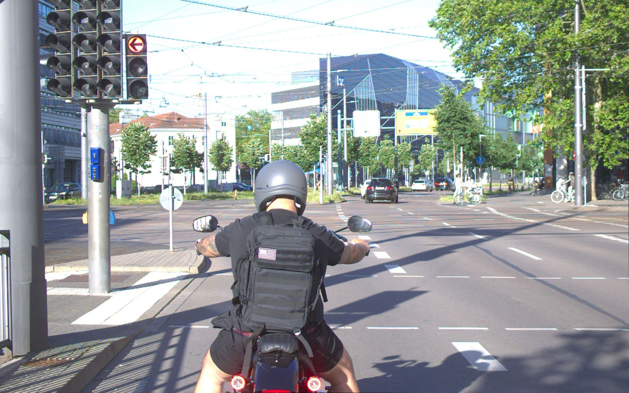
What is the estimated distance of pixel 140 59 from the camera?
13754 mm

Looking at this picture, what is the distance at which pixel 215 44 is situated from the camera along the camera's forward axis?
109ft

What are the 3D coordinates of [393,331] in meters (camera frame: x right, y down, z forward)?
(0.80, 1.37, 11.13)

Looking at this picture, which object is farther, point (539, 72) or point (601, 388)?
point (539, 72)

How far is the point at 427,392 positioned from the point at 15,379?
292cm

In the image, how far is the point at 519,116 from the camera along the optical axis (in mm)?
70259

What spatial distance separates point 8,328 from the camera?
331 inches

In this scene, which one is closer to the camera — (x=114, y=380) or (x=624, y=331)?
(x=114, y=380)

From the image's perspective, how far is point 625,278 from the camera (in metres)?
17.3

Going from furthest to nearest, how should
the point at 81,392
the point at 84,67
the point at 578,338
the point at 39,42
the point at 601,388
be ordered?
the point at 84,67
the point at 578,338
the point at 39,42
the point at 601,388
the point at 81,392

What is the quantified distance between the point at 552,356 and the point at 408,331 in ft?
6.04

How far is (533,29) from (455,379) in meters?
55.1

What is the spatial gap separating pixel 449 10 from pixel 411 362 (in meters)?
61.8

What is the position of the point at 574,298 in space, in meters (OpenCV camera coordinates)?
(3.40, 1.36, 14.58)

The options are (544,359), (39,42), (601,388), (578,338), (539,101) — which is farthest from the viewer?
(539,101)

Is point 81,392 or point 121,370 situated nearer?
point 81,392

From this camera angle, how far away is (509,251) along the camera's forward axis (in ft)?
74.1

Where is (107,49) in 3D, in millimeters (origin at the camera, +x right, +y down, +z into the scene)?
(-2528, -1748, 13853)

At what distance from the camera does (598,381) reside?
8.53 metres

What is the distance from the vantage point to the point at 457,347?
1010 cm

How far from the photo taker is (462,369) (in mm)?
8971

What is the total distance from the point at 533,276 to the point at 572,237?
9924 millimetres

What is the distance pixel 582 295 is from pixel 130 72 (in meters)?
6.56
